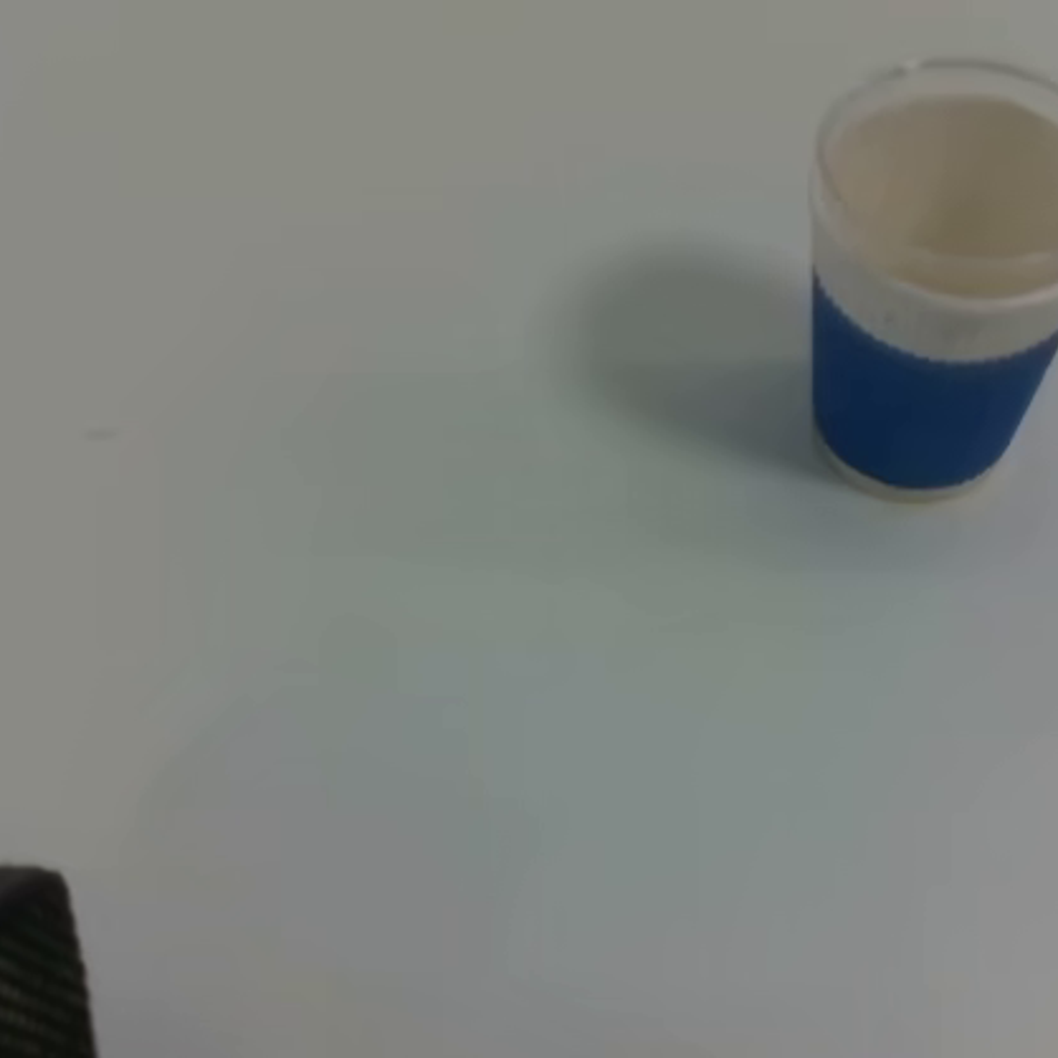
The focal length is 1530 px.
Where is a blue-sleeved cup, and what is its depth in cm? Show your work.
Position in the image: (973, 178)
Opposite edges: (969, 62), (969, 487)
Span in pixels = 487 - 62 = 425 px
Physical span ≈ 10.7 cm
Distance from the camera = focal length × physical span / span in pixels = 1530 × 10.7 / 425 = 38.5 cm
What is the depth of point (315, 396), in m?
0.434
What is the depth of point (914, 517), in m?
0.411
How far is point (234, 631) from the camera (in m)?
0.394
